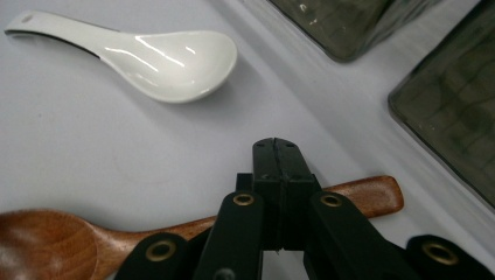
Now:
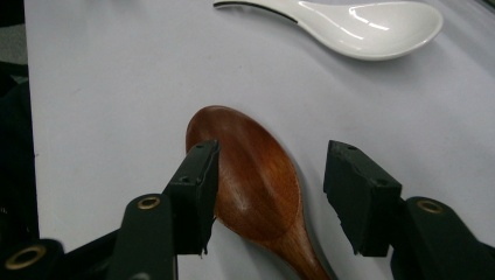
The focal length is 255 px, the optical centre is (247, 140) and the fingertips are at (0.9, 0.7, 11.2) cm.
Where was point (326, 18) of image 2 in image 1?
[127, 51]
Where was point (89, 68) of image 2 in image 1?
out of view
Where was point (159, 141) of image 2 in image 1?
out of view
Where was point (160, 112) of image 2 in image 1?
out of view
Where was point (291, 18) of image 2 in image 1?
[92, 52]
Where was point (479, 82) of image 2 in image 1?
[289, 108]
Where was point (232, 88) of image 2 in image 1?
[27, 145]
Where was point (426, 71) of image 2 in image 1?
[244, 101]
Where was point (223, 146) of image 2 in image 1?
out of view
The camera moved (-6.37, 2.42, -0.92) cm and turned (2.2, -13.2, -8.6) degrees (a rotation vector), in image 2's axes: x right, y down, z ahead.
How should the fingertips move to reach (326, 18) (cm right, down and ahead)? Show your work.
Same point in image 1: (127, 51)
Lens distortion: small
Corrected for the turn = (127, 51) rotated by (-2.2, 13.2, 8.6) degrees = (206, 56)
Disparity in x = 206 - 326 = -120 px
Pixels from centre = 206 - 247 = -41 px
Depth = (focal length * move right - pixels from centre * move ahead) / disparity = (255 * (-6.37) - (-41) * (-0.92)) / (-120) = (-1624.35 - 37.72) / (-120) = -1662.07 / (-120) = 13.9 cm
Right of the camera = (x - centre x) * depth / focal length = (326 - 247) * 13.9 / 255 = 4.3 cm
Down from the camera = (y - centre y) * depth / focal length = (18 - 140) * 13.9 / 255 = -6.7 cm
Offset = (right, down, depth) - fingertips = (4.3, -6.7, 13.9) - (0.9, 0.7, 11.2) = (3.4, -7.4, 2.7) cm
Between the fingers? no
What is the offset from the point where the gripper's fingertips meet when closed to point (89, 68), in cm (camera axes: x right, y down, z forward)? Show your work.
Same point in image 1: out of view, so can't triangulate
Depth by eye ≈ 17.1 cm
Right of the camera = (x - centre x) * depth / focal length = (89 - 247) * 17.1 / 255 = -10.6 cm
Down from the camera = (y - centre y) * depth / focal length = (68 - 140) * 17.1 / 255 = -4.8 cm
Offset = (right, down, depth) - fingertips = (-10.6, -4.8, 17.1) - (0.9, 0.7, 11.2) = (-11.5, -5.5, 5.9) cm
Between the fingers? no
